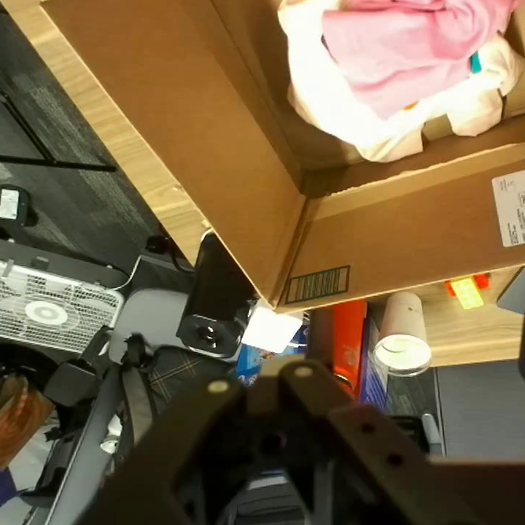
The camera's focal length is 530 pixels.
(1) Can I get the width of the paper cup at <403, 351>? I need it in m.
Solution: About 0.075 m.
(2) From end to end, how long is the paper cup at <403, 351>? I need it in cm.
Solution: Around 14.1 cm long.
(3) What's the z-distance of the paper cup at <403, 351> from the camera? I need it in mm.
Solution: 881 mm or so.
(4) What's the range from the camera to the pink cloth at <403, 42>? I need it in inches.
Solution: 21.2 in.
